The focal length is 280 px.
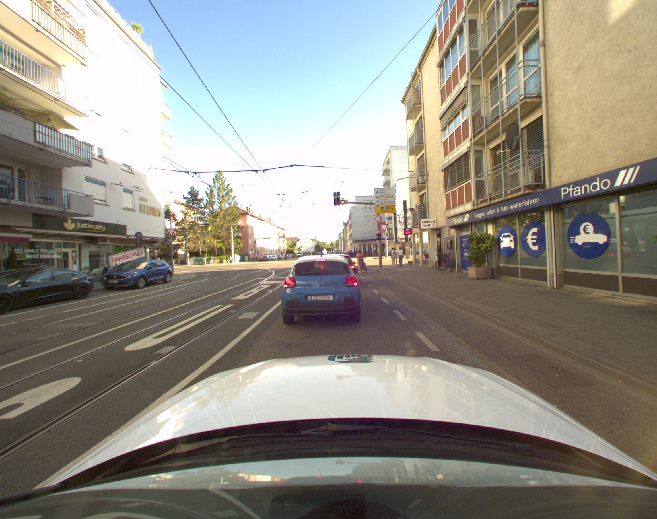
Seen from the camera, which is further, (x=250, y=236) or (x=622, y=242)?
(x=250, y=236)

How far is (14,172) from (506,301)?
22.7 meters

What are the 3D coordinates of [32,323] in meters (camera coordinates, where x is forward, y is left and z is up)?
(7.58, 7.46, -1.58)

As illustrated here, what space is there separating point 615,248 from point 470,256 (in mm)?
5175

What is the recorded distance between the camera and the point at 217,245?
58854mm

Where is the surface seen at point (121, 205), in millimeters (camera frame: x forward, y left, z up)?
(20313, 14486, 3808)

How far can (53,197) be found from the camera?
53.2ft

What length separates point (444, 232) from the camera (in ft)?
53.0

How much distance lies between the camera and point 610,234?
623 centimetres

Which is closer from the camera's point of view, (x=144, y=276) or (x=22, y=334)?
(x=22, y=334)

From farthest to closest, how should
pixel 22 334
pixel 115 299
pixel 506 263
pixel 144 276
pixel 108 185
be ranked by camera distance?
pixel 108 185 > pixel 144 276 > pixel 115 299 > pixel 506 263 > pixel 22 334

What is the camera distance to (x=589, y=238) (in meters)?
6.73

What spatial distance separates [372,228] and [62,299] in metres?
66.2

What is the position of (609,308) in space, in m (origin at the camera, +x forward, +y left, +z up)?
(5.21, -5.66, -0.97)

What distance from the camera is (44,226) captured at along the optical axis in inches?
600

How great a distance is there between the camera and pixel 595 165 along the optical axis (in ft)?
20.7

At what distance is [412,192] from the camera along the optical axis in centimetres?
2201

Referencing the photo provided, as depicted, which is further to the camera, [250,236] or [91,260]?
[250,236]

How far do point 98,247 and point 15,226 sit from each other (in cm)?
704

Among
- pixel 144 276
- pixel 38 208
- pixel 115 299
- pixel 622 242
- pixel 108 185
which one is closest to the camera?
pixel 622 242

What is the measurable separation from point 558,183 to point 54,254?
2419 cm

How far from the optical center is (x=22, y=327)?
7.21 meters

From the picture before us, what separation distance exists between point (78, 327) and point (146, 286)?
11.2 metres
